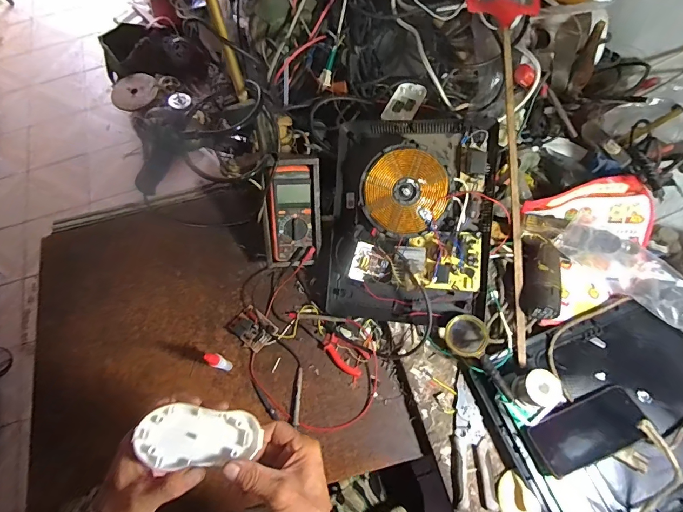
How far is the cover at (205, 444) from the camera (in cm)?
39.6
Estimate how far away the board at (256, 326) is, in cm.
72.2
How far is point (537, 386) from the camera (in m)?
0.574
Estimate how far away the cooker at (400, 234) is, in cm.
68.1
